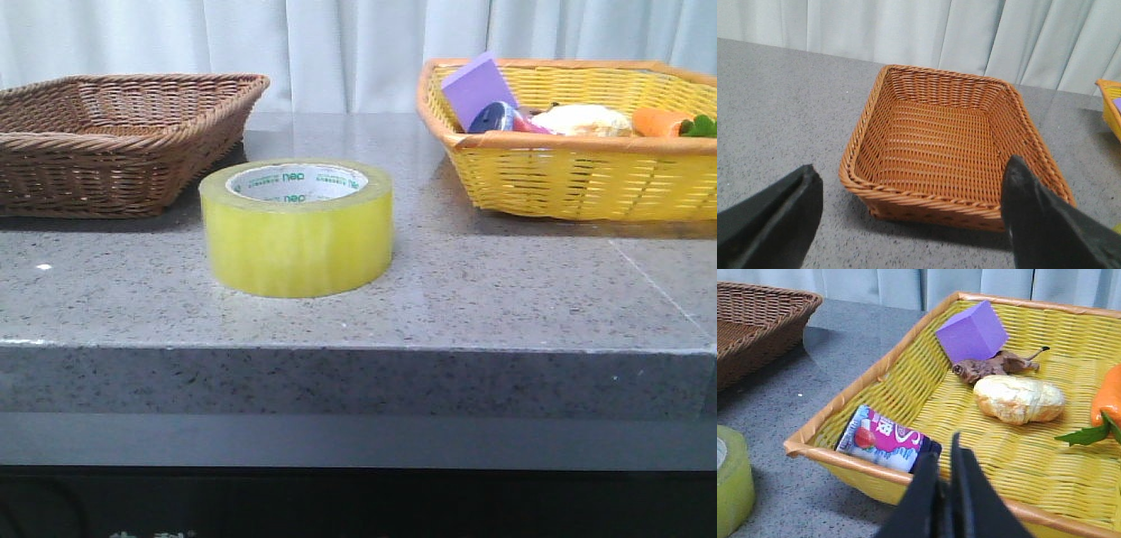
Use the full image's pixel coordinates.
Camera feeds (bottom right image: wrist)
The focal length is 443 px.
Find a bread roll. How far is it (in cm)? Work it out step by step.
Position in the image: (1018, 399)
Edges: (975, 395), (1065, 407)
Span in the image = sqrt((1065 - 975)^2 + (407 - 395)^2) = 91 px
Physical span: about 9.4 cm
Depth = focal length * physical span / span in the image = 443 * 9.4 / 91 = 45.8 cm
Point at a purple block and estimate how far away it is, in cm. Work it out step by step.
Position in the image: (969, 332)
Edges: (945, 350), (1000, 322)
Span in the image = sqrt((1000 - 945)^2 + (350 - 322)^2) = 62 px
Physical span: about 8.1 cm
Depth = focal length * physical span / span in the image = 443 * 8.1 / 62 = 57.9 cm
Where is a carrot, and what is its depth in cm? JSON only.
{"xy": [1111, 396], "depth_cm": 46.4}
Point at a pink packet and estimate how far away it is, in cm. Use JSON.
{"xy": [887, 439], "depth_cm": 35.7}
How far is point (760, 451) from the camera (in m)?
0.444
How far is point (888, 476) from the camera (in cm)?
31.3
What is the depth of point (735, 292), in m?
0.703
